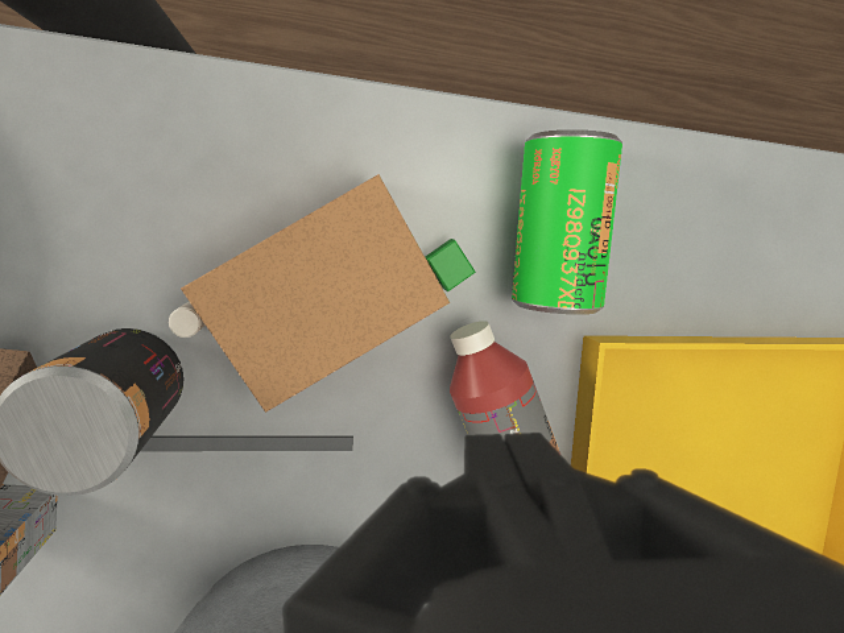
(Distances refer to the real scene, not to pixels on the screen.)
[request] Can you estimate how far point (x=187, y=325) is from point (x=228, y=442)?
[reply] 105 mm
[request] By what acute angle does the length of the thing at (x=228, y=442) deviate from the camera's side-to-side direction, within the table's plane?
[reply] 4°
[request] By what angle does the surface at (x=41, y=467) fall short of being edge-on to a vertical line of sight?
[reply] 90°
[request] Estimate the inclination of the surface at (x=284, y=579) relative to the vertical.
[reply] 10°
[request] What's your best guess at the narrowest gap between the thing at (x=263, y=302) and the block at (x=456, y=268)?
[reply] 6 mm
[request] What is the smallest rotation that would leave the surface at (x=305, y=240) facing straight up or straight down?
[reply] 0°
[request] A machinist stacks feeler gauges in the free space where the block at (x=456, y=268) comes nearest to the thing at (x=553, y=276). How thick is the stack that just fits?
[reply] 28 mm
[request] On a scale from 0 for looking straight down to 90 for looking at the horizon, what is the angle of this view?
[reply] 15°
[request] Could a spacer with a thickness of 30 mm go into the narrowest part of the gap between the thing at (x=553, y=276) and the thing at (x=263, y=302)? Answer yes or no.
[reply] yes
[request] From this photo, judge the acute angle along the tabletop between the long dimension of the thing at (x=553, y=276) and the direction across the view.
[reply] 87°
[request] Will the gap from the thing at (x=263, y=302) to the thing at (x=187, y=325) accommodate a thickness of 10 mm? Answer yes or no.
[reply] no
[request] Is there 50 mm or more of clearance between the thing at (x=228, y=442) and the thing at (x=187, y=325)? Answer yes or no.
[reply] yes
